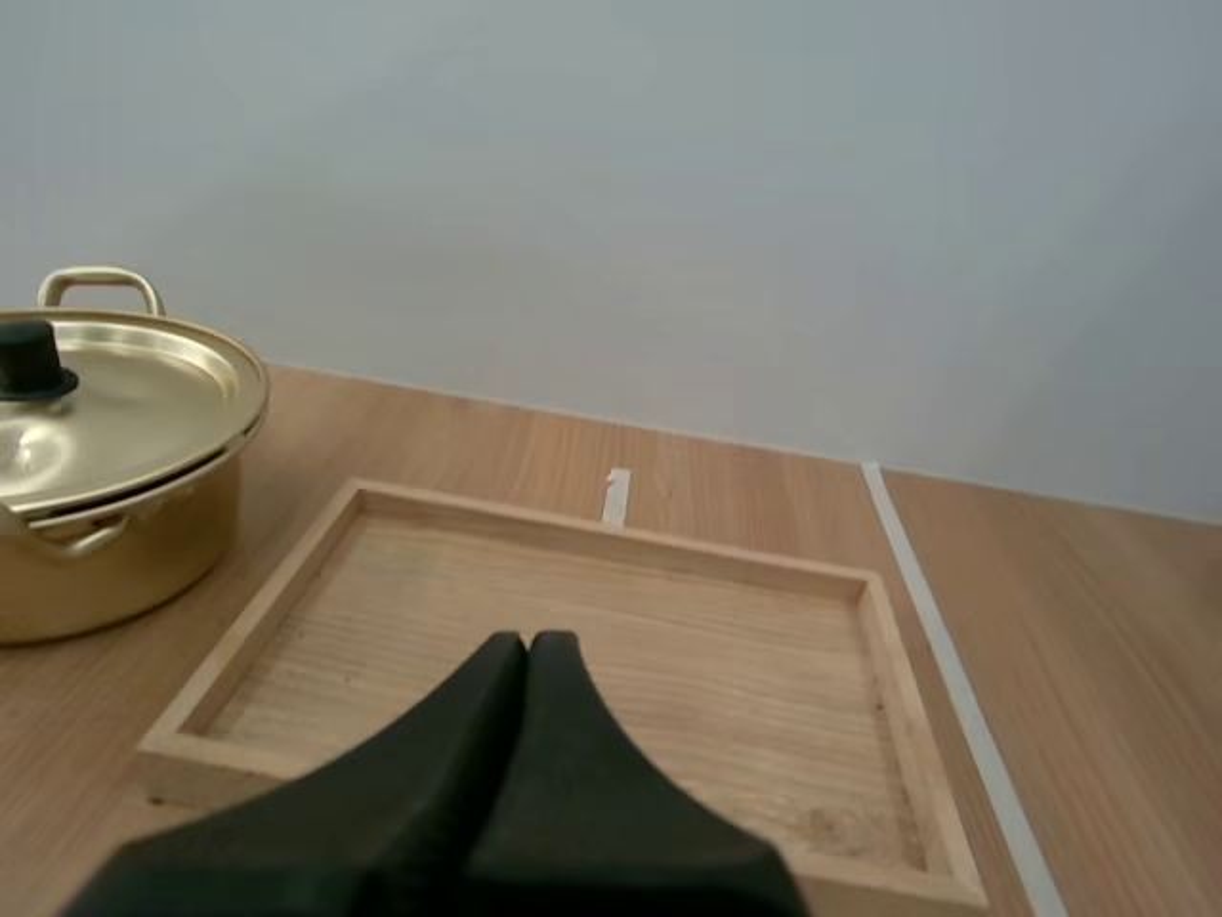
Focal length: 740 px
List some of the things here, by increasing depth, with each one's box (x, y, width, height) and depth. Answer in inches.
1. gold pot: [0, 267, 269, 377], 10.9 in
2. wooden tray: [141, 481, 844, 436], 11.8 in

